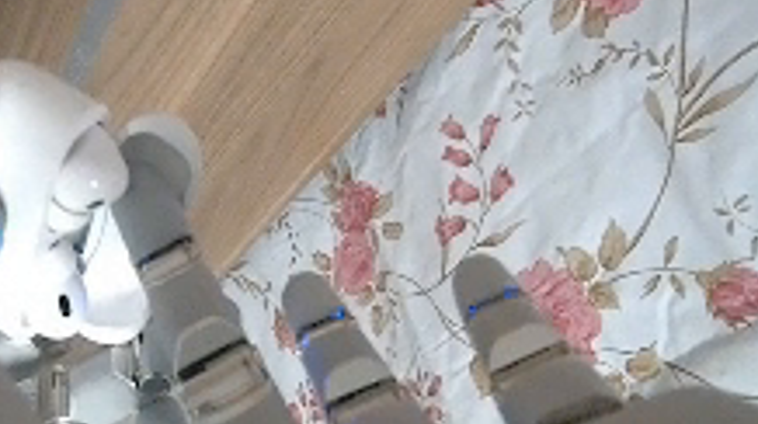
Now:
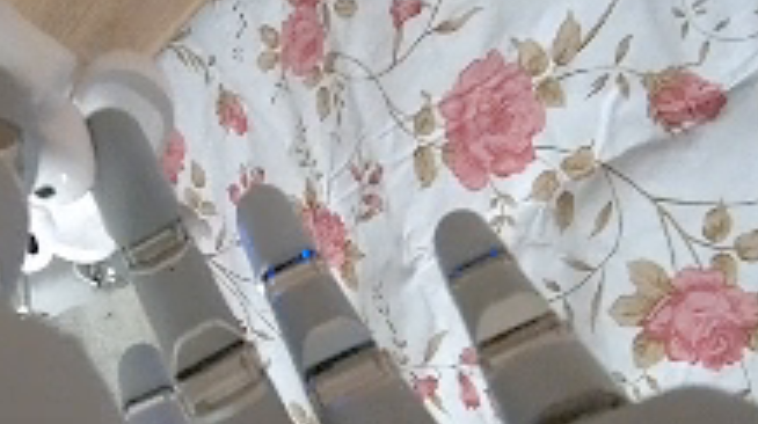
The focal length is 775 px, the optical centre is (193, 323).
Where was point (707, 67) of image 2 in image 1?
out of view
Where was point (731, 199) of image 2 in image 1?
out of view
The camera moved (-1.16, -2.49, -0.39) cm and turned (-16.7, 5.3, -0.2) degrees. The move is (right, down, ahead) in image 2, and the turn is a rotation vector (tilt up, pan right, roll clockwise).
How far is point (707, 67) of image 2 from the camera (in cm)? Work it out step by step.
In image 1: out of view, so can't triangulate
Depth by eye ≈ 42.9 cm
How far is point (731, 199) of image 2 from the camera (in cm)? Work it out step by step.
In image 1: out of view, so can't triangulate
Depth by eye ≈ 43.0 cm
